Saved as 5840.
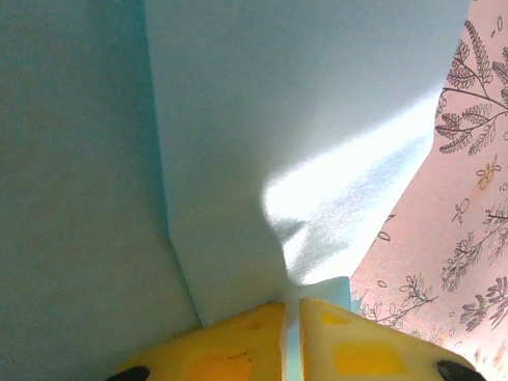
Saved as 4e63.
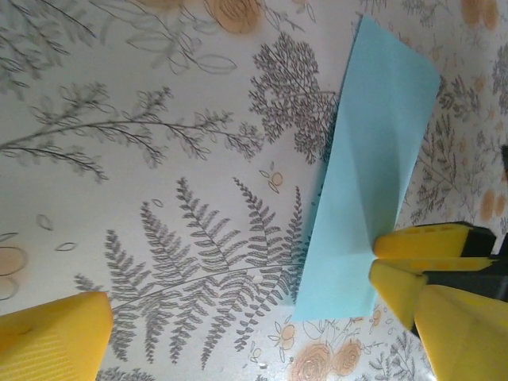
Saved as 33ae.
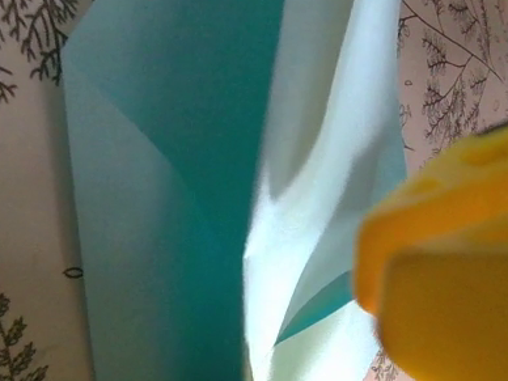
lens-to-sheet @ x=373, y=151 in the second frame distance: 21.8cm
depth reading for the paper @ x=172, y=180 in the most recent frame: 8.6cm
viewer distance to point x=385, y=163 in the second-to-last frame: 22.8cm
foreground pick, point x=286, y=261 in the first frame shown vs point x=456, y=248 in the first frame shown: Point x=286, y=261 in the first frame shown
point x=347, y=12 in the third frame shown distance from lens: 12.4cm
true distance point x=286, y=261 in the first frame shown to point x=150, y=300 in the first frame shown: 3.0cm
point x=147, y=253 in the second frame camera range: 13.9cm
